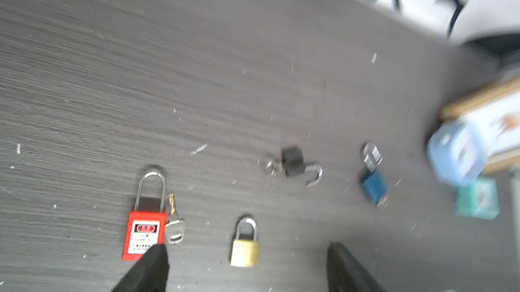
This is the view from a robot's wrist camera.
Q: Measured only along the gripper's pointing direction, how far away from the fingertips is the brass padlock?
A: About 14.2 cm along the axis.
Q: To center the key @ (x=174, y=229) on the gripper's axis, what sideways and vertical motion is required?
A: Go 8.1 cm left and 14.8 cm down.
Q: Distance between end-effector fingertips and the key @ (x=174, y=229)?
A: Roughly 22.1 cm.
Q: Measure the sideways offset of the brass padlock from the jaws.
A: Just about 0.5 cm right.
